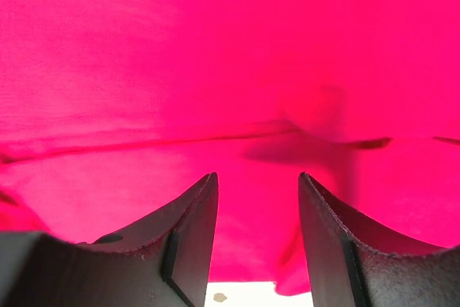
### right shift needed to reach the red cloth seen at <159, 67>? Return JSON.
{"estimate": false}

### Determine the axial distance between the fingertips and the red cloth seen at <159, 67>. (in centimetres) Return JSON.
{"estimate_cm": 4.1}

